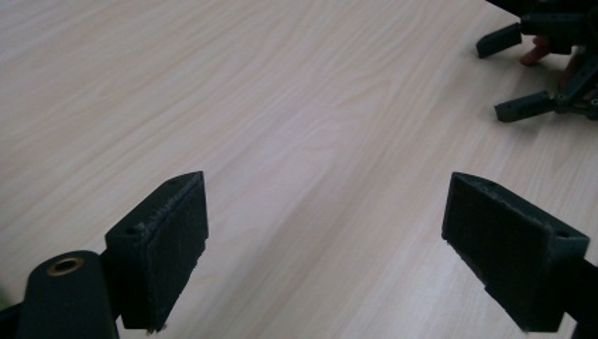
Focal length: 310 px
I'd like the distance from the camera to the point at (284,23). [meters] Around 0.34 meters.
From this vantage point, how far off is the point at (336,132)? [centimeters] Roughly 27 centimeters.
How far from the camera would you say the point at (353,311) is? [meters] The depth is 0.21 meters.
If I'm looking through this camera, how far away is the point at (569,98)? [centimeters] 25 centimeters or so.
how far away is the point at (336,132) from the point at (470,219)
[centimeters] About 19 centimeters, straight-line.
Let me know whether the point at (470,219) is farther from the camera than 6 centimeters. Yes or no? yes
